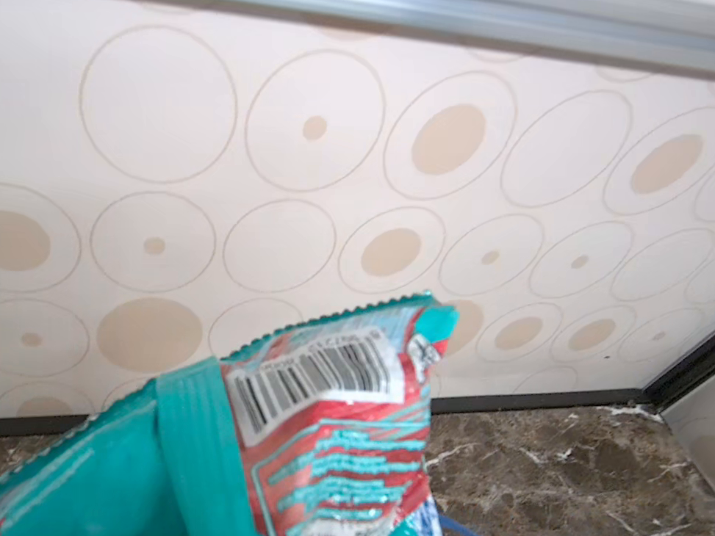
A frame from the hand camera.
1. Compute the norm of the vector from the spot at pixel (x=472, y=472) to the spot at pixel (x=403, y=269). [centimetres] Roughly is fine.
26 centimetres.
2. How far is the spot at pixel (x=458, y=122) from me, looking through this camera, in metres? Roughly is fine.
0.42 metres.
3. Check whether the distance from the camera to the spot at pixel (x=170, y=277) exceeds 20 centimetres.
Yes.
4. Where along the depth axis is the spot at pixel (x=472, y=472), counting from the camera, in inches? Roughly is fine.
24 inches.
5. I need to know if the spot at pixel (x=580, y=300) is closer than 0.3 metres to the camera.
No.
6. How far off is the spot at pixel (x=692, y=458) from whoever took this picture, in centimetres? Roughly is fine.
82 centimetres.
